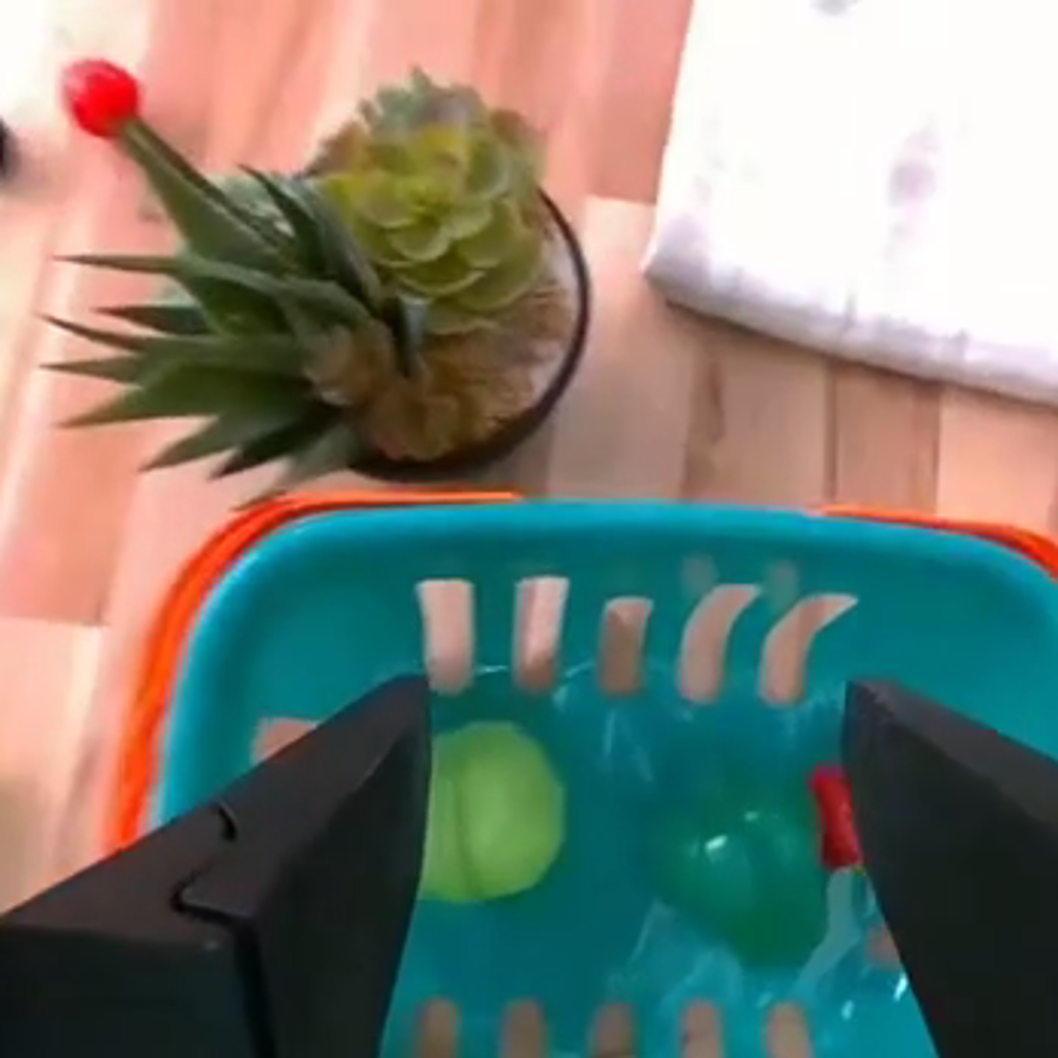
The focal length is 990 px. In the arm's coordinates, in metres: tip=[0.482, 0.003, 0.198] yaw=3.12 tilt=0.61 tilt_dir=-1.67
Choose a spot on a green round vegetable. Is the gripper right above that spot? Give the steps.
Green round vegetable: at (494, 825)
Going straight down, the gripper lands at: (571, 783)
Offset right in the image ≈ -0.023 m
Offset up in the image ≈ -0.011 m
Image right, in the arm's axes = (cos(yaw), sin(yaw)) = (cos(3.12), sin(3.12)) = (-1.000, 0.022)
Image up, in the arm's axes = (-sin(yaw), cos(yaw)) = (-0.022, -1.000)
Move = offset right × image right + offset up × image up = -0.023 × (-1.000, 0.022) + (-0.011) × (-0.022, -1.000) = (0.023, 0.010) m
Target = tip + move = (0.482, 0.003) + (0.023, 0.010) = (0.505, 0.013) m
Distance to move = √(0.023² + 0.010²) = 0.025 m
Lined up (within 0.02 m)? 0.025 ≥ 0.02, so no
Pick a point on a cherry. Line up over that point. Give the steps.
Cherry: at (95, 86)
Going straight down, the gripper lands at: (571, 783)
Offset right in the image ≈ -0.160 m
Offset up in the image ≈ 0.229 m
Image right, in the arm's axes = (cos(yaw), sin(yaw)) = (cos(3.12), sin(3.12)) = (-1.000, 0.022)
Image up, in the arm's axes = (-sin(yaw), cos(yaw)) = (-0.022, -1.000)
Move = offset right × image right + offset up × image up = -0.160 × (-1.000, 0.022) + 0.229 × (-0.022, -1.000) = (0.155, -0.233) m
Target = tip + move = (0.482, 0.003) + (0.155, -0.233) = (0.637, -0.230) m
Distance to move = √(0.155² + (-0.233)²) = 0.280 m
Lined up before the move (within 0.02 m)? 0.280 ≥ 0.02, so no
